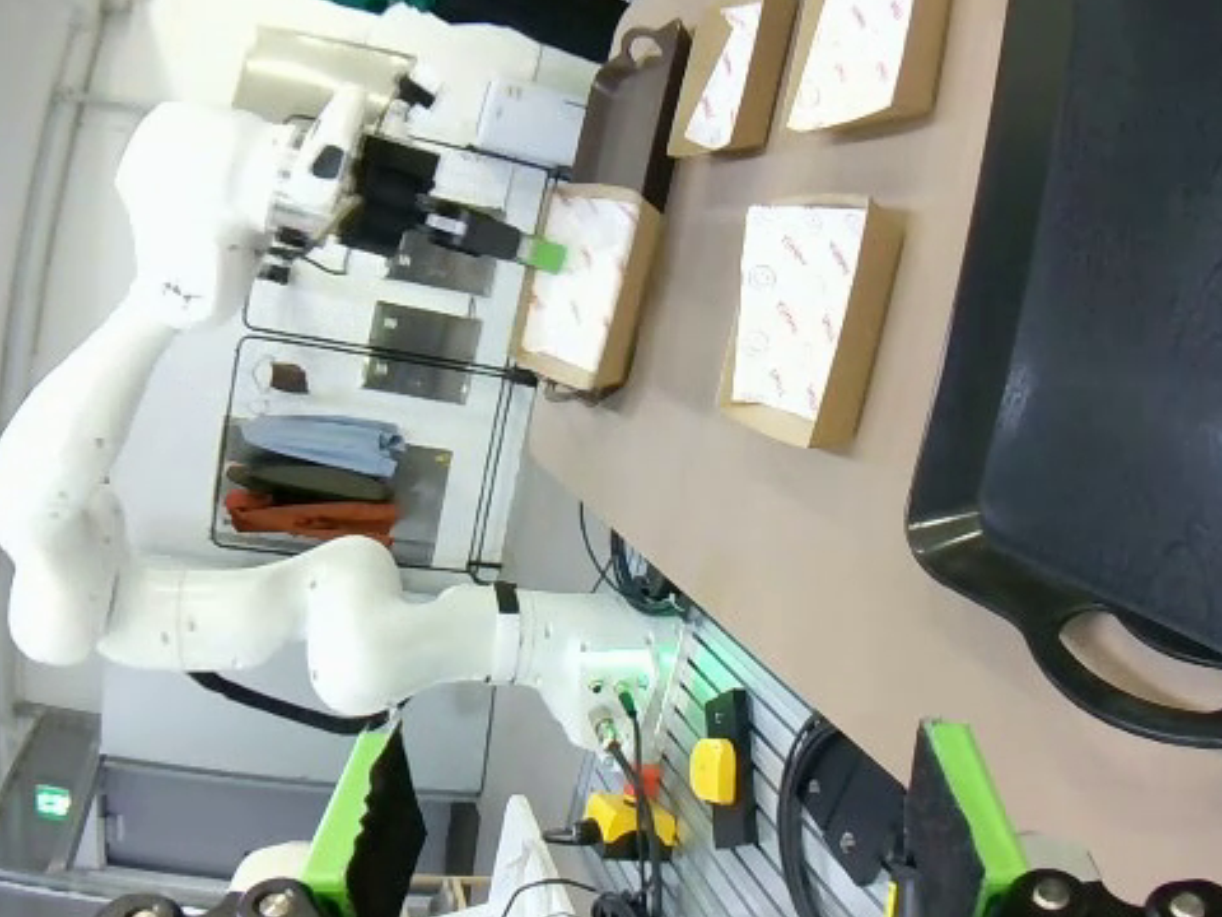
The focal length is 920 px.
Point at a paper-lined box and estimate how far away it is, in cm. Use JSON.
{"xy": [818, 253], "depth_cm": 52.8}
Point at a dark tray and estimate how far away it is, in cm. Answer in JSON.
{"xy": [1190, 429], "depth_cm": 29.7}
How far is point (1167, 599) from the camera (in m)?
0.30
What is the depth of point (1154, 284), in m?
0.32
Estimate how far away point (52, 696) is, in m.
3.86
